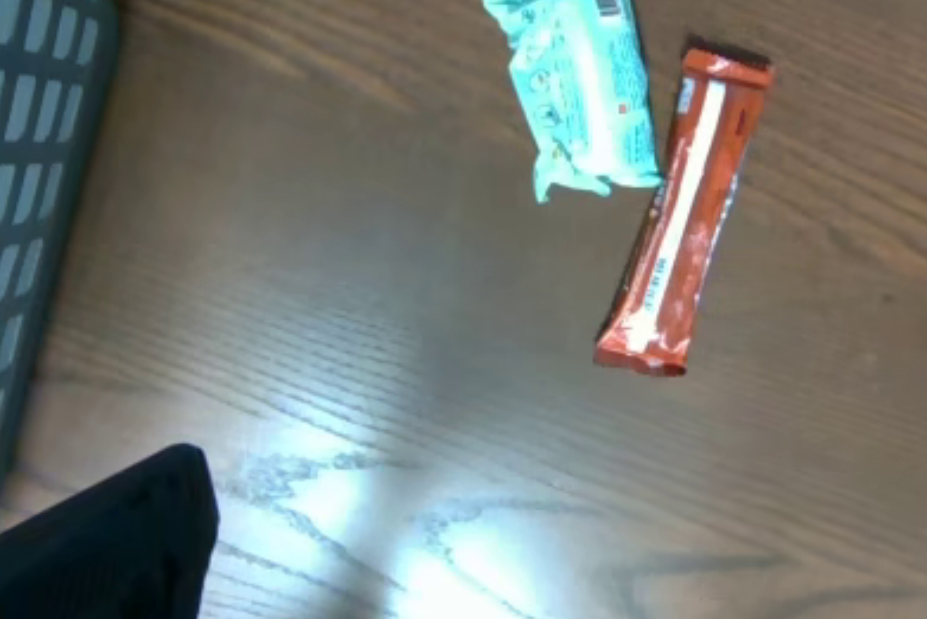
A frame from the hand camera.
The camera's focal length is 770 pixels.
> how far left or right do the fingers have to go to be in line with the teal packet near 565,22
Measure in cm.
left 0.7
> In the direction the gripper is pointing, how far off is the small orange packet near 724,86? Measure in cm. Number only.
33.5
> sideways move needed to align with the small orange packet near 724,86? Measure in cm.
right 7.9
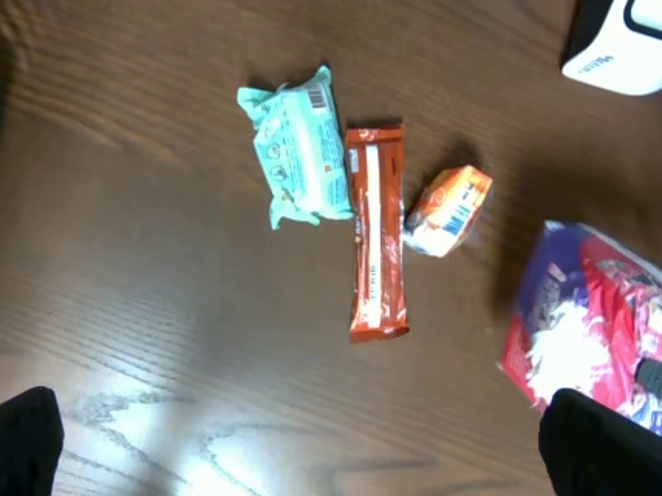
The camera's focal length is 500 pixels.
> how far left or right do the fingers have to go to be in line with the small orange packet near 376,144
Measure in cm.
right 6.4
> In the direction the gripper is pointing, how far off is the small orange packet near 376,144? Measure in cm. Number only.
33.3
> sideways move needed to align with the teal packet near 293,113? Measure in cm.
left 0.4
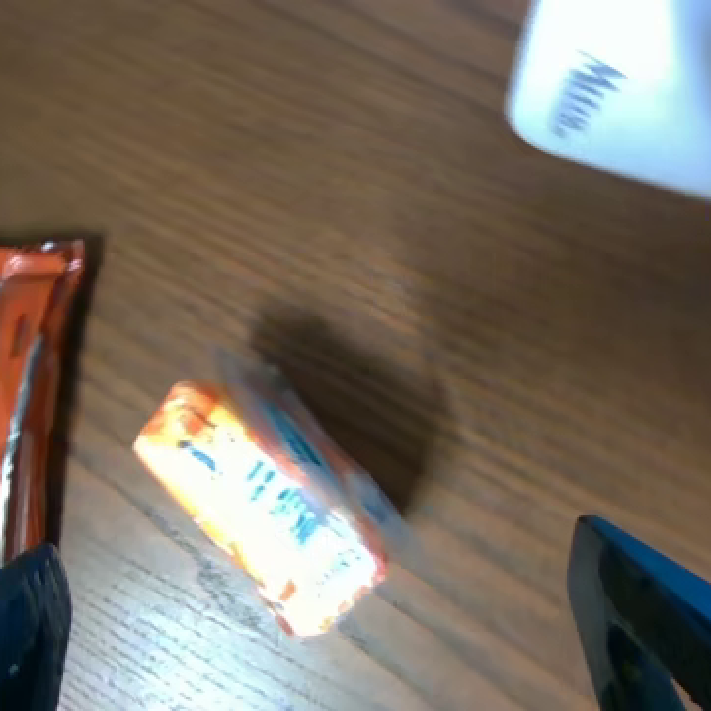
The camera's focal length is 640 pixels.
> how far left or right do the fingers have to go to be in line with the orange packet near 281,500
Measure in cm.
left 0.5
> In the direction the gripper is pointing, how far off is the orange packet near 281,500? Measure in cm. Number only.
5.8
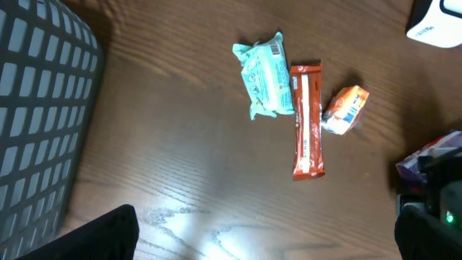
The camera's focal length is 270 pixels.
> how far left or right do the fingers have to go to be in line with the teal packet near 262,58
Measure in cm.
left 0.4
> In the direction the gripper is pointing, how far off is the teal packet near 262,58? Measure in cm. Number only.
31.6
